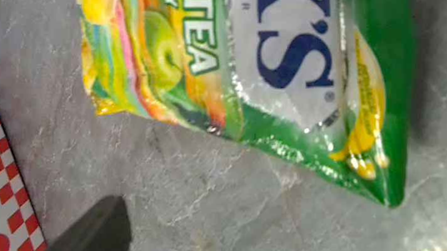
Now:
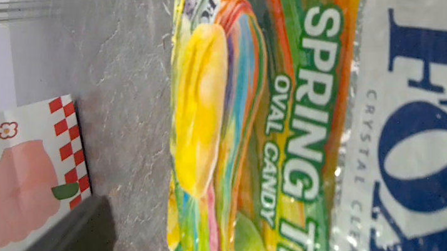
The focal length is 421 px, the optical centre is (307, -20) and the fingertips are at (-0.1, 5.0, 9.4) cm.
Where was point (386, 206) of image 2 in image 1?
out of view
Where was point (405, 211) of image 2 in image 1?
out of view
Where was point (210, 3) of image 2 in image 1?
out of view
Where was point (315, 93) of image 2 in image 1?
out of view
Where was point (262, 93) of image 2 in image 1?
out of view
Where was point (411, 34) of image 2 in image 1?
out of view
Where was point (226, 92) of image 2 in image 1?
out of view
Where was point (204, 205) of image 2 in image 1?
[114, 24]
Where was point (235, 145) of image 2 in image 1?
out of view
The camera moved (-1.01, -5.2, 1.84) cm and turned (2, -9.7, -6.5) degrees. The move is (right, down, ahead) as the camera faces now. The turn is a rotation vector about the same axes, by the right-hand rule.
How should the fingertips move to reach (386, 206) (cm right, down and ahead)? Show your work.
In image 1: out of view, so can't triangulate
Depth ~ 8.9 cm
Right of the camera ~ 1.7 cm
Down from the camera ~ 4.5 cm
From the fingertips = (right, down, depth) - fingertips = (1.7, 4.5, 8.9) - (-0.1, 5.0, 9.4) = (1.8, -0.5, -0.5) cm
Between the fingers? yes
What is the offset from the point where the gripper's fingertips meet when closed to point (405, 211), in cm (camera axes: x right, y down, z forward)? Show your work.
In image 1: out of view, so can't triangulate
Depth ~ 8.7 cm
Right of the camera ~ 2.0 cm
Down from the camera ~ 4.5 cm
From the fingertips = (right, down, depth) - fingertips = (2.0, 4.5, 8.7) - (-0.1, 5.0, 9.4) = (2.1, -0.5, -0.7) cm
Between the fingers? maybe
